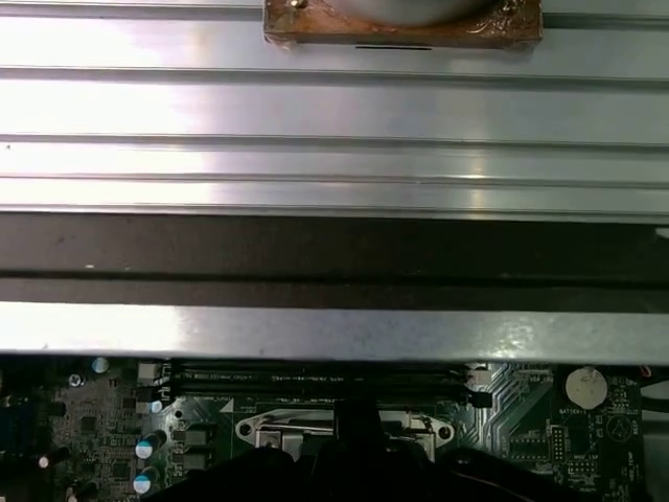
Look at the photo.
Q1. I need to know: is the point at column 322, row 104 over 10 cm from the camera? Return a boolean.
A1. true

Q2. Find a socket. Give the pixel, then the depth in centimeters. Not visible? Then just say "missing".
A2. column 261, row 430, 19.2 cm

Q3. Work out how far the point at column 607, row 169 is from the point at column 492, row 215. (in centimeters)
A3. approx. 7.4 cm

